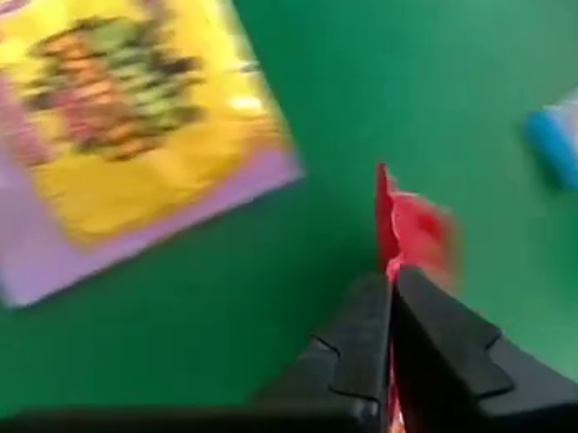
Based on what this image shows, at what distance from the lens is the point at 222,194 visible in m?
0.16

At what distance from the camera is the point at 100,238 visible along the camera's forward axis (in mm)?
144

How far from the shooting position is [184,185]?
0.499 feet

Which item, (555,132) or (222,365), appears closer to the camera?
(222,365)

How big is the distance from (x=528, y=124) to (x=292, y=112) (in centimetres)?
9.4

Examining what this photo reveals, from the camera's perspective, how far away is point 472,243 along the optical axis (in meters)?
0.18

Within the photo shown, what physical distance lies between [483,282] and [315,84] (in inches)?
3.46

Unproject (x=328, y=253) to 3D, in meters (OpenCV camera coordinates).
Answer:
(0.013, 0.011, 0.166)

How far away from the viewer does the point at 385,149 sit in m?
0.18

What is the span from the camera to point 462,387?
2.40 inches

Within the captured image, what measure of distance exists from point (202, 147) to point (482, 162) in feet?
0.33

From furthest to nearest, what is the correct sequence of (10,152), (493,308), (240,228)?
(493,308)
(240,228)
(10,152)

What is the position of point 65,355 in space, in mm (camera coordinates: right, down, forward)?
(-55, 34, 141)

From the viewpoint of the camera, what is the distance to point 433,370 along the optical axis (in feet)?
0.23

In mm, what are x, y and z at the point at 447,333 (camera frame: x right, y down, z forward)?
(22, 16, 74)

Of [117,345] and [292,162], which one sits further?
[292,162]

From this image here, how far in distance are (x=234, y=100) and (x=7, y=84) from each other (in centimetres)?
5.7

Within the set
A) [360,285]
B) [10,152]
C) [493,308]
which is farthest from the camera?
[493,308]

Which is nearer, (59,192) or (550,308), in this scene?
(59,192)

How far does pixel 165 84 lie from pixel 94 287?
0.187ft

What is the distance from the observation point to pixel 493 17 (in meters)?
0.20

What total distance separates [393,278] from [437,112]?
0.348 feet

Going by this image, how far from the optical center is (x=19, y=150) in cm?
13.7
